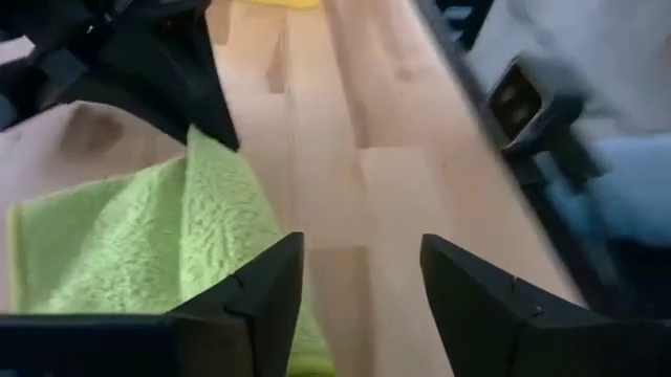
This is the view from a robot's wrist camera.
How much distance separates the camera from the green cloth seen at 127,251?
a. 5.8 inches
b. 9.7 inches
a. 5.8 inches
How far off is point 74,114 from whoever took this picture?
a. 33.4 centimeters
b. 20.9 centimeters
b. 20.9 centimeters
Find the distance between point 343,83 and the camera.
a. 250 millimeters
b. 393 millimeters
a. 250 millimeters
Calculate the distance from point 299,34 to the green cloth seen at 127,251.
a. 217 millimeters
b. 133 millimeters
a. 217 millimeters
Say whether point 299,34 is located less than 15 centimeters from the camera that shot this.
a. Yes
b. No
b. No
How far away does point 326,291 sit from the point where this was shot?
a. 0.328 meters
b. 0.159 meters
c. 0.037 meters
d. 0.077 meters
b. 0.159 meters
